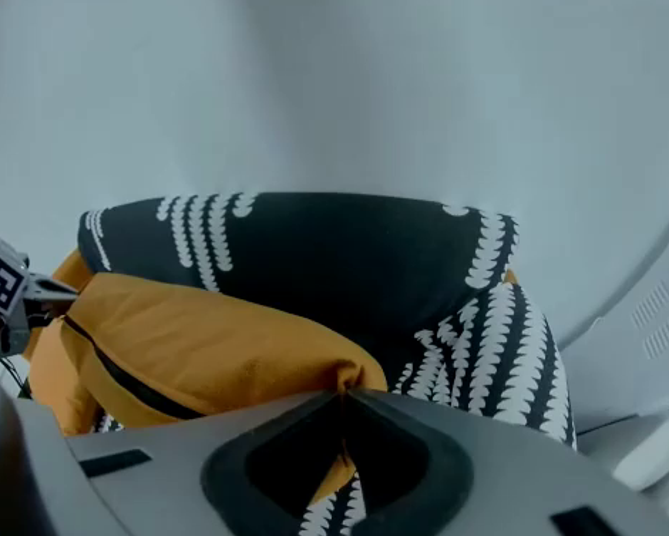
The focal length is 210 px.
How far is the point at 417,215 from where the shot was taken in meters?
0.331

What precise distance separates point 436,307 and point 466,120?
311mm

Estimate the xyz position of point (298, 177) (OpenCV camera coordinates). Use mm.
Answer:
(-66, -165, 377)

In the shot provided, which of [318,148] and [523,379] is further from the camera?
[318,148]

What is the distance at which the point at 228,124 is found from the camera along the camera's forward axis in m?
0.326

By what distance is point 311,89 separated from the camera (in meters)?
0.266

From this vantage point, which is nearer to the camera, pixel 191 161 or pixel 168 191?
pixel 191 161

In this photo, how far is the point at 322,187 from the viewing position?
0.380m

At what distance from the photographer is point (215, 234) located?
0.428 m

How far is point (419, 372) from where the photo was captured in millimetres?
393

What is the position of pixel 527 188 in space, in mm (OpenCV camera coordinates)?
(313, -134, 271)

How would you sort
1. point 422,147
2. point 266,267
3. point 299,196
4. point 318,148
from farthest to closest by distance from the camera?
point 266,267, point 299,196, point 318,148, point 422,147

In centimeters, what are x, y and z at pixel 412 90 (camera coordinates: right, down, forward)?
(10.2, -24.0, 23.7)

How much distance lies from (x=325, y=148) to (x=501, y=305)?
0.384 metres

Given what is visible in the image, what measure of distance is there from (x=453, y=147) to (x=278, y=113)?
27.3 centimetres

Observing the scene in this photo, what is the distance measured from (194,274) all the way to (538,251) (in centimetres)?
78.9

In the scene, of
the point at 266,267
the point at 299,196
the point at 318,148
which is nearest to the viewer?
the point at 318,148

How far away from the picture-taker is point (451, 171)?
300 mm

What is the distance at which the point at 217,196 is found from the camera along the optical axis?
42.6cm

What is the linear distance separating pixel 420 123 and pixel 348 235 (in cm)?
20.7

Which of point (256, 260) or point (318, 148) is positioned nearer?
point (318, 148)

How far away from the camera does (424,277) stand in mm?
356

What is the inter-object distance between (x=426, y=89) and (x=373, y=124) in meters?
0.089
